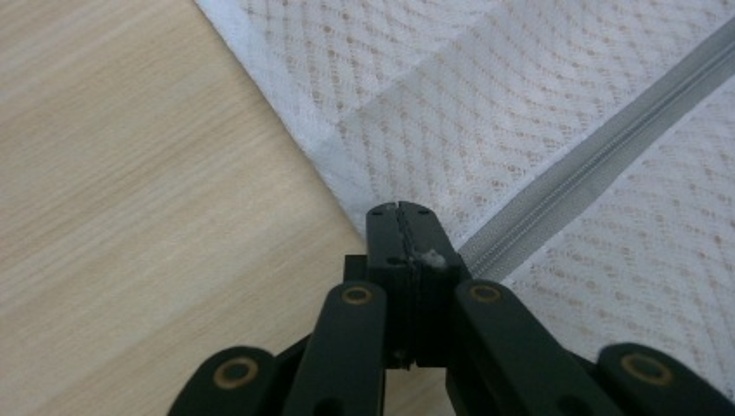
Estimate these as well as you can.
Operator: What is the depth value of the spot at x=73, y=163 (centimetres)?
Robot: That's 12.4 centimetres.
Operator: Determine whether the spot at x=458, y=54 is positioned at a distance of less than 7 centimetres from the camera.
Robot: no
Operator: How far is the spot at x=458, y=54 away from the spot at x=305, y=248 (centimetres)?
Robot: Close to 8.9 centimetres.
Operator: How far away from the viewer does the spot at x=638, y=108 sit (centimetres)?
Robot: I'd estimate 13.8 centimetres.
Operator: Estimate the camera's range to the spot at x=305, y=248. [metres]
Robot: Estimated at 0.123 metres.
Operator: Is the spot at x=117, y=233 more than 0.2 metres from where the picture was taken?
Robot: no
